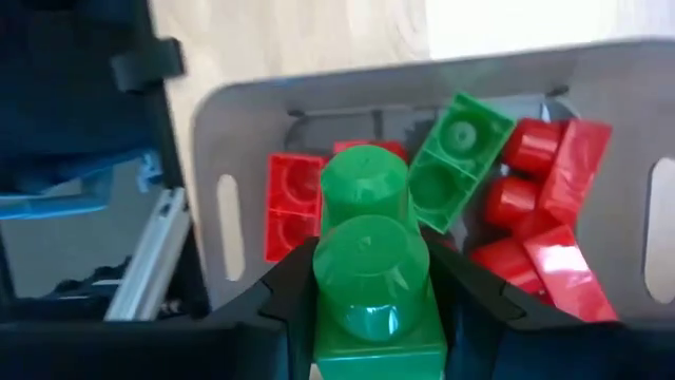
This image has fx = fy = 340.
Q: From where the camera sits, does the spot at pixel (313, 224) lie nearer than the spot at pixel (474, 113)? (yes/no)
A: No.
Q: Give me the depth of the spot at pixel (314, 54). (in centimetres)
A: 22.4 centimeters.
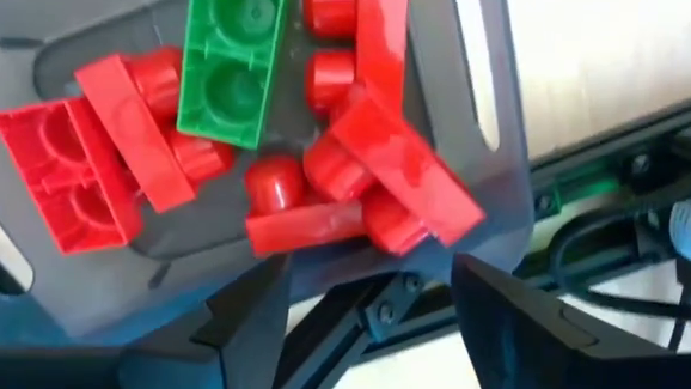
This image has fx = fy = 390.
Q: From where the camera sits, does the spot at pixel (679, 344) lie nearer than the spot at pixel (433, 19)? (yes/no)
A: No.
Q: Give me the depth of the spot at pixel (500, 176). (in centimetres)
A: 20.2 centimeters.
